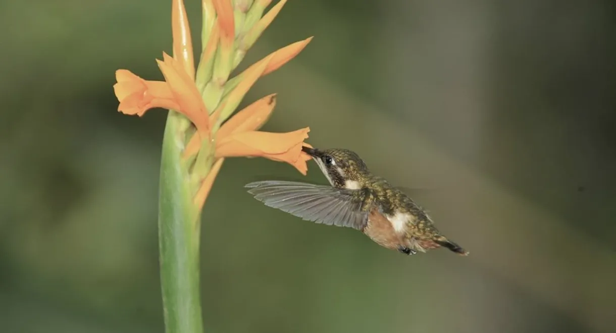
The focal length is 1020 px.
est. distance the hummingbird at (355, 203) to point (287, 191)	3 cm
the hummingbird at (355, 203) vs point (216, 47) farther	The hummingbird at (355, 203)
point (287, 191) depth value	32 cm
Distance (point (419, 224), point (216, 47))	13 cm
